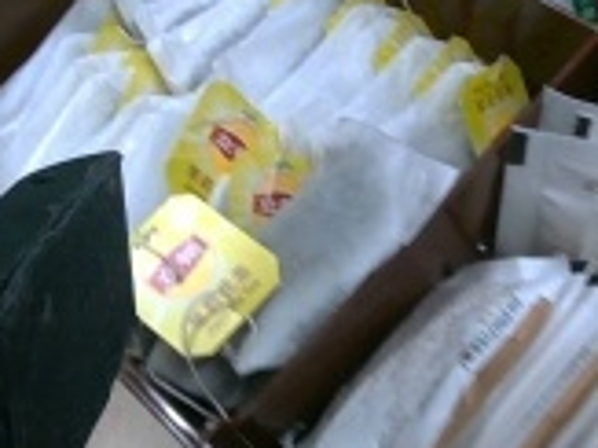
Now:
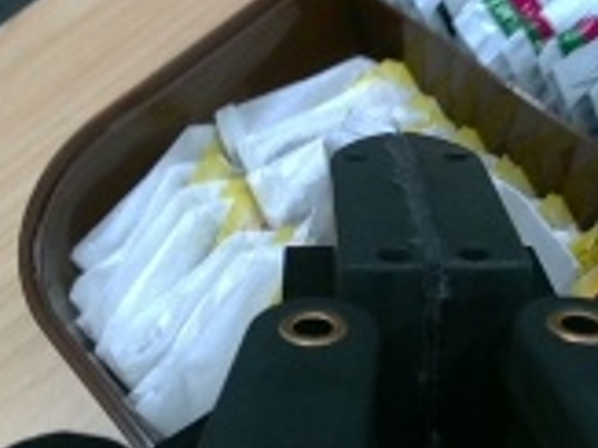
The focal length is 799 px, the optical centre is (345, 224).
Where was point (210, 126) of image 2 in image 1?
out of view
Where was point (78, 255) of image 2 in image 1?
out of view
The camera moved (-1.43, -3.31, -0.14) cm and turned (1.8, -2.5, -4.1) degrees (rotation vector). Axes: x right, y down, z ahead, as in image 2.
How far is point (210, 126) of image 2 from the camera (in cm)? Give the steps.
Match in image 1: out of view, so can't triangulate
Depth by eye ~ 23.3 cm
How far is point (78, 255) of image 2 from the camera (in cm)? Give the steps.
Match in image 1: out of view, so can't triangulate
Depth by eye ~ 20.8 cm
